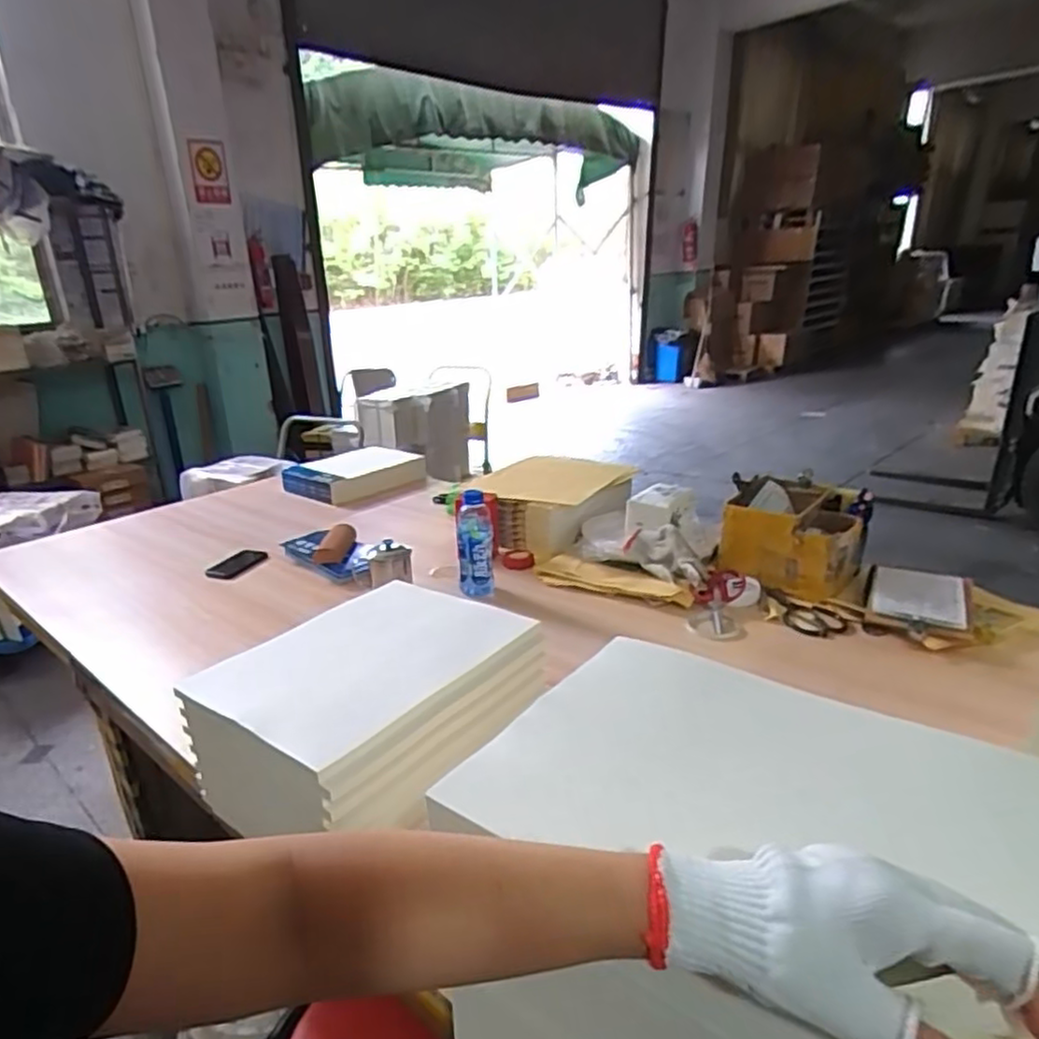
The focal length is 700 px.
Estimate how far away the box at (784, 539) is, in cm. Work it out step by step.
Edge pixels: (720, 528), (864, 551)
Actual size ≈ 28.1 cm
Size in pixels = √((864 − 720)² + (551 − 528)²) = 146 px
Distance from the camera = focal length × actual size ÷ size in pixels = 700 × 28.1 ÷ 146 = 134.7 cm
